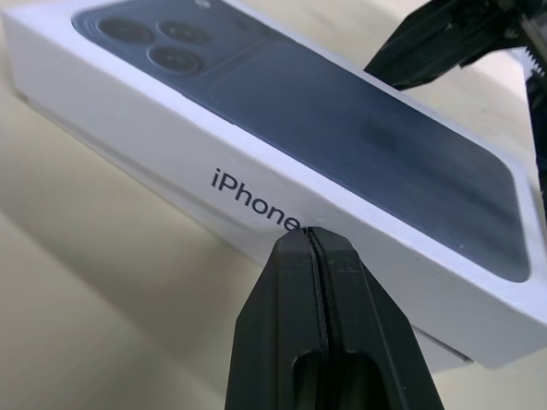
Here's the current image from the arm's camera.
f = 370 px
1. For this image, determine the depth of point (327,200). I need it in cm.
9.5 cm
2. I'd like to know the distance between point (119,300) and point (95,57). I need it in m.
0.069 m
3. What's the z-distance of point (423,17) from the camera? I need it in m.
0.166 m
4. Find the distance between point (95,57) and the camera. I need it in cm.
10.3 cm
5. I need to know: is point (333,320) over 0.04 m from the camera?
yes
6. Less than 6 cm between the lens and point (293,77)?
no
